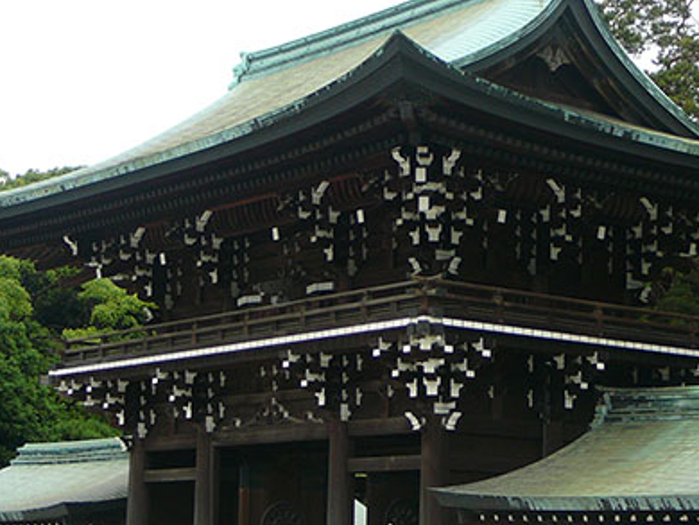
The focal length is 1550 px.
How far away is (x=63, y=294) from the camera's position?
75260 millimetres

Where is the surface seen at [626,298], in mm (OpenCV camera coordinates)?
(5316, 687, 29593)

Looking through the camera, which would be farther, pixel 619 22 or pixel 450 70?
pixel 619 22

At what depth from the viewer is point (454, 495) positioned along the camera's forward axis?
23778mm

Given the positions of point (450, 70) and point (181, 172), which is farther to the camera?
point (181, 172)

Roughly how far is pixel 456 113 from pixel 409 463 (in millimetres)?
6042

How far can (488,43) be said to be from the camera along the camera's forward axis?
2745 cm

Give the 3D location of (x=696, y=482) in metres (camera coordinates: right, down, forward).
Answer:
(4.96, 3.15, 21.99)

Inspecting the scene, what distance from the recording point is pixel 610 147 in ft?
84.6

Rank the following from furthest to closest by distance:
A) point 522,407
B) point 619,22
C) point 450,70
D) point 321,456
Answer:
point 619,22, point 321,456, point 522,407, point 450,70

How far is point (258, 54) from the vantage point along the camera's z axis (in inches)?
1525

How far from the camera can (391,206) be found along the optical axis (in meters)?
26.9

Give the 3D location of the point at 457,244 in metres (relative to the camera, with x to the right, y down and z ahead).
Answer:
(1.88, -0.31, 26.82)

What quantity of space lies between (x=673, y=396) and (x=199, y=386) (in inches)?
375

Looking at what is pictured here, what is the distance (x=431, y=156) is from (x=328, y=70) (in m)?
9.22

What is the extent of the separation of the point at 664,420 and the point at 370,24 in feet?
43.6

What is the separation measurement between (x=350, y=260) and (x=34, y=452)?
63.6 feet

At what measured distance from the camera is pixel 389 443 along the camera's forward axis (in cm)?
3040

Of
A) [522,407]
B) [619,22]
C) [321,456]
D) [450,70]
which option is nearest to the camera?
[450,70]

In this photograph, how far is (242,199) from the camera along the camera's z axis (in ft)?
95.2

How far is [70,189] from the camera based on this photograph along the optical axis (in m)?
30.7

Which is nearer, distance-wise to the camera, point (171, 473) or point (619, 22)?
point (171, 473)

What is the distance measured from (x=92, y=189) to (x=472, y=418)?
9.03 m
